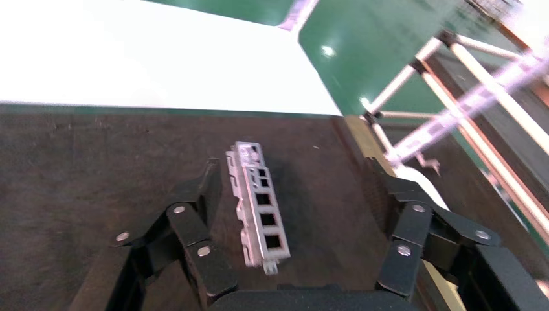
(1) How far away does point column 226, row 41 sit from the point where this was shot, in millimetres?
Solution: Approximately 611 mm.
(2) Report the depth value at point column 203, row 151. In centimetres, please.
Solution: That's 31.0 cm.
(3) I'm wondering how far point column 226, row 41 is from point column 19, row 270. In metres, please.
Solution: About 0.536 m apart.
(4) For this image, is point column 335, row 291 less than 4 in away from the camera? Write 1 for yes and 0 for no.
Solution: 1
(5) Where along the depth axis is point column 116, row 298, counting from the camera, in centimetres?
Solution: I'd estimate 7.8 cm.
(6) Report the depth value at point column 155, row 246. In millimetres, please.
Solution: Somewhere near 104 mm.
